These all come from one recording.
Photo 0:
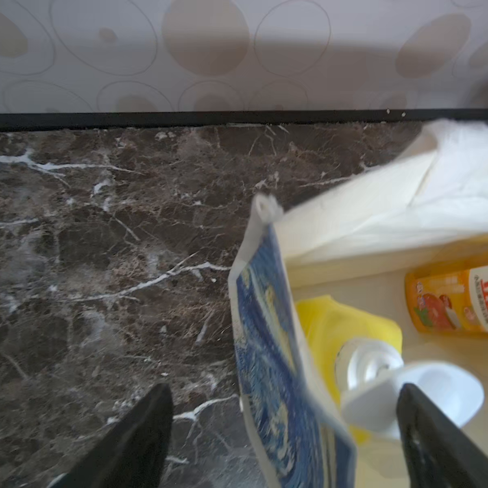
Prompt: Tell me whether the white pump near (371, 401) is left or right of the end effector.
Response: right

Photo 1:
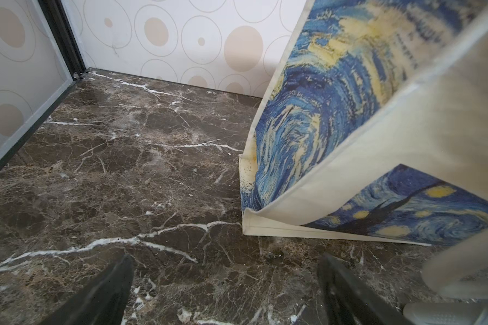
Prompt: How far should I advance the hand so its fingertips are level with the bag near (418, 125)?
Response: ~4.6 cm

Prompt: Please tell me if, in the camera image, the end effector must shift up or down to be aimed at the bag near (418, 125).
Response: up

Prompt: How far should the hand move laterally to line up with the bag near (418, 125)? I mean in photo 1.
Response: right 11.8 cm

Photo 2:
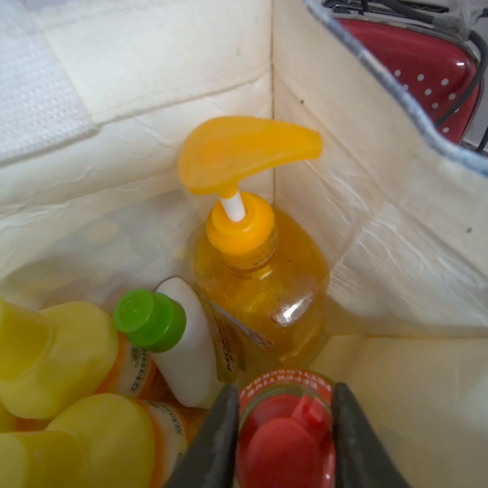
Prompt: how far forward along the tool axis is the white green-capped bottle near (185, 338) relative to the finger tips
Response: ~6.2 cm

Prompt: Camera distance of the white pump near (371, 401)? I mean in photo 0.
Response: ~9.5 cm

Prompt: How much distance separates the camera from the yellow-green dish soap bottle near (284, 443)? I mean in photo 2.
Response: ~7.7 cm

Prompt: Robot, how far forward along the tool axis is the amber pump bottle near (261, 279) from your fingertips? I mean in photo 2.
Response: ~6.9 cm

